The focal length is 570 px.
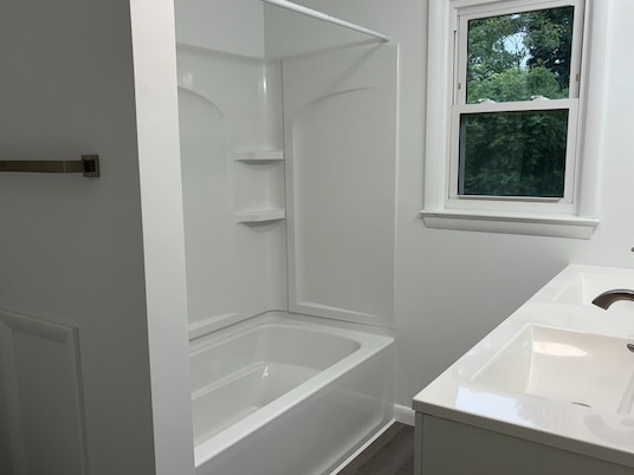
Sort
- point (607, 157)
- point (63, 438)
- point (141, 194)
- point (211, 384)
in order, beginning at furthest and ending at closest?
point (211, 384), point (607, 157), point (63, 438), point (141, 194)

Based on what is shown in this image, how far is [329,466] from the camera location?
2.44 metres

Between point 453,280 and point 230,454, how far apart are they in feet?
4.51

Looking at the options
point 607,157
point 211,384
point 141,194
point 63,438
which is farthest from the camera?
point 211,384

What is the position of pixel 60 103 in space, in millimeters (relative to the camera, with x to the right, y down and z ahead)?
(-654, -343, 1459)

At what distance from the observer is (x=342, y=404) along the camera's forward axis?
2501 millimetres

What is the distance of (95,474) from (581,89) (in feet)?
7.43

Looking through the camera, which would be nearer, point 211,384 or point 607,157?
point 607,157

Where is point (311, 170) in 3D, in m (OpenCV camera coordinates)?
(-0.03, -0.36, 3.06)

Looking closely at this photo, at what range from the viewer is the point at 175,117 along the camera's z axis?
4.59ft

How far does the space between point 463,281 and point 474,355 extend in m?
1.29

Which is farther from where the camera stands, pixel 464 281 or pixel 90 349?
pixel 464 281

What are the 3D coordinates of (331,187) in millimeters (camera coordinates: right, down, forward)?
(78, -265, 3001)

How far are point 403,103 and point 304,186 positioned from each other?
2.34 feet

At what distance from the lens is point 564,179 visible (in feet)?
8.03

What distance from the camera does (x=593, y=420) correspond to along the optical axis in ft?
3.61

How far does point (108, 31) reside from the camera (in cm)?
132

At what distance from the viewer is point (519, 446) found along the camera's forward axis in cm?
110

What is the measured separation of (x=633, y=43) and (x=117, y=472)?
7.63 ft

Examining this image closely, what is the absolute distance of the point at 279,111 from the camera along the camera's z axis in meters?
3.11

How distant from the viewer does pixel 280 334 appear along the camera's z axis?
3162mm

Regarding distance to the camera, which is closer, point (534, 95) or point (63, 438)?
point (63, 438)

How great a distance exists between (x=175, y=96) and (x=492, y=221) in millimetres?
1636
